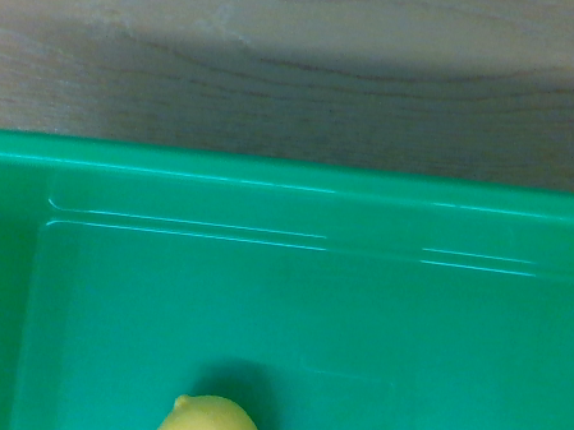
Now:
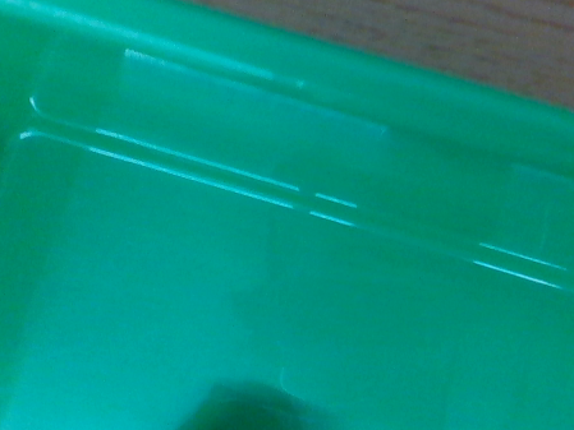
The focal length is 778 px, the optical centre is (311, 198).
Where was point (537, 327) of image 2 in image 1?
[398, 287]
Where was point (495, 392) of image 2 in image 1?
[379, 333]
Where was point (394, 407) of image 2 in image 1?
[318, 355]
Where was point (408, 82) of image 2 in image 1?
[258, 168]
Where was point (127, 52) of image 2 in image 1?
[114, 175]
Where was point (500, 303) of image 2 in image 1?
[373, 276]
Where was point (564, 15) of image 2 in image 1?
[382, 87]
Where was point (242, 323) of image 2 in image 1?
[211, 319]
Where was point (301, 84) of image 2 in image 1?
[205, 178]
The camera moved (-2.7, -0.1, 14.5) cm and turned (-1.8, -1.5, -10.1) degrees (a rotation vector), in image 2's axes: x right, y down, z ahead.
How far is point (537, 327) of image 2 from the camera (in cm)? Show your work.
Match in image 1: (398, 287)
Lens distortion: small
With the camera's turn undone = (398, 287) rotated by (1.8, 1.5, 10.1) degrees = (403, 278)
Shift in x = 403 − 537 = -134 px
Pixels from centre = 403 − 311 = 92 px
Depth = (focal length × move right − pixels from centre × move ahead) / shift = (778 × (-2.7) − 92 × 14.5) / (-134) = (-2100.6 − 1334) / (-134) = -3434.6 / (-134) = 25.6 cm
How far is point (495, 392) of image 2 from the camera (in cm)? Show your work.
Match in image 1: (379, 333)
Lens distortion: small
With the camera's turn undone = (379, 333) rotated by (1.8, 1.5, 10.1) degrees = (377, 320)
Shift in x = 377 − 495 = -118 px
Pixels from centre = 377 − 311 = 66 px
Depth = (focal length × move right − pixels from centre × move ahead) / shift = (778 × (-2.7) − 66 × 14.5) / (-118) = (-2100.6 − 957) / (-118) = -3057.6 / (-118) = 25.9 cm
